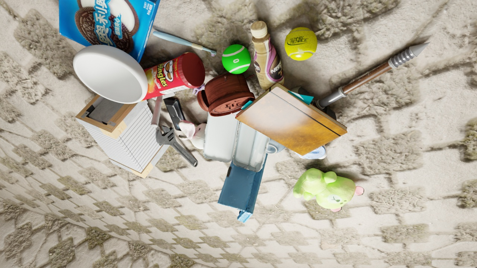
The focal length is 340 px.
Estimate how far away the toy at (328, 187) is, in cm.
111.5
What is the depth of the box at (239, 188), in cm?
106.1
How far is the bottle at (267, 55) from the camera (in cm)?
74.7
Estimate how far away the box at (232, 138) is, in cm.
97.7
